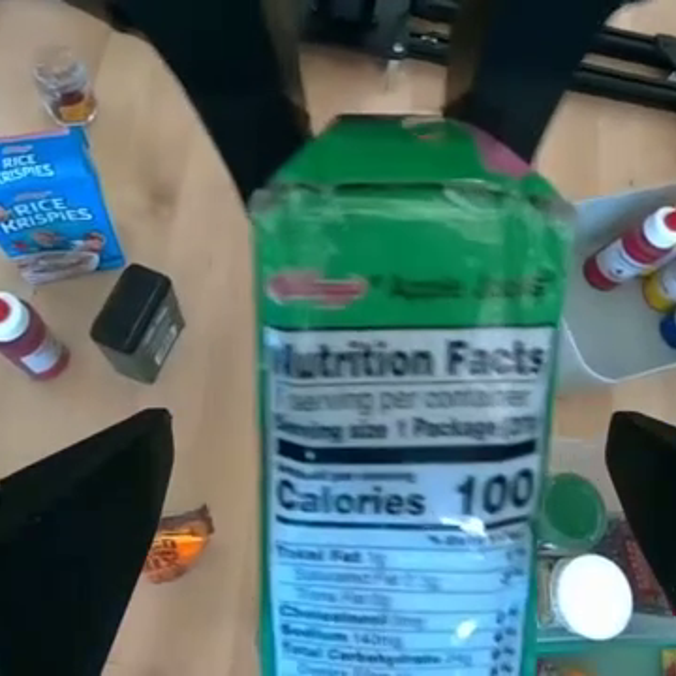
distance camera to the red-capped jar at (10, 325):
36 cm
L/R of the red-capped jar at (10, 325) w.r.t. gripper:
left
